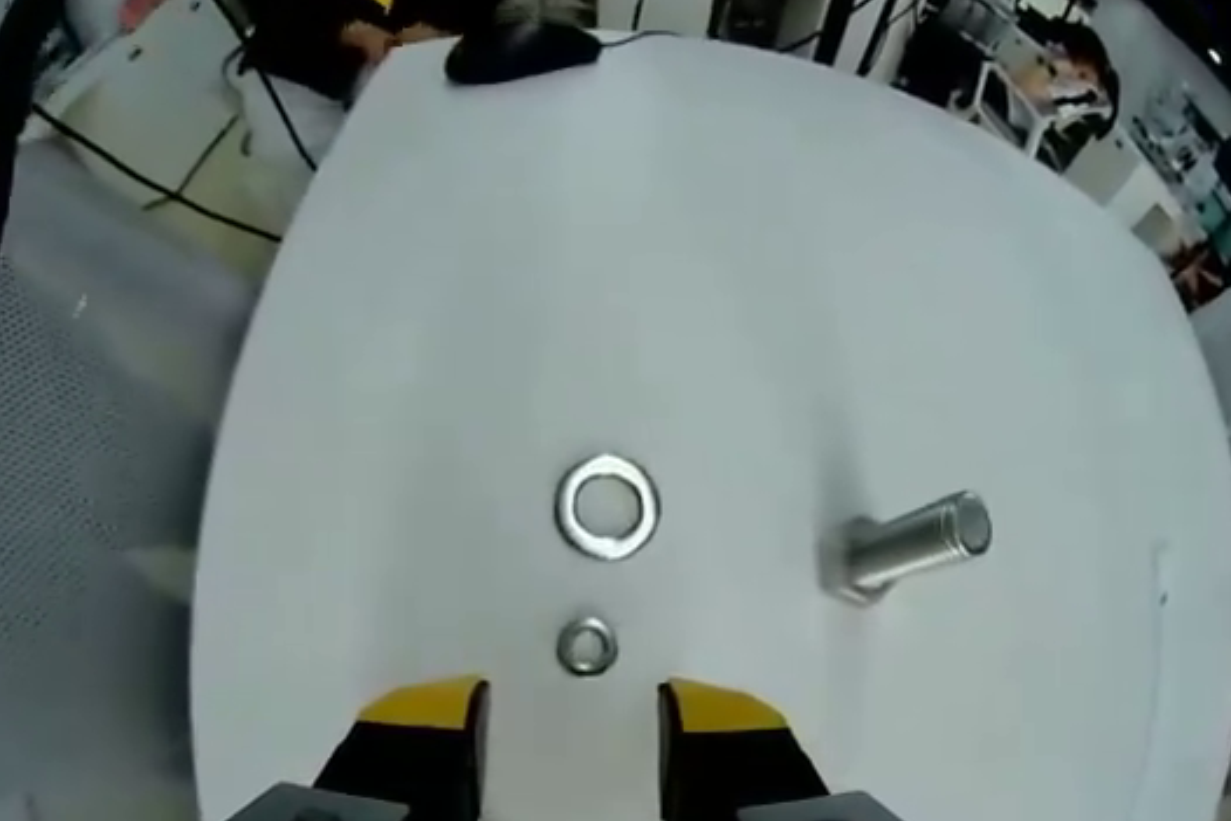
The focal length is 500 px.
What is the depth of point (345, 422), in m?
0.176
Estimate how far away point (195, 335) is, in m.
0.183
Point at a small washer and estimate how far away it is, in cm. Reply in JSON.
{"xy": [609, 550], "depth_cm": 15.8}
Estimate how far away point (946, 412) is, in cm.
17.1
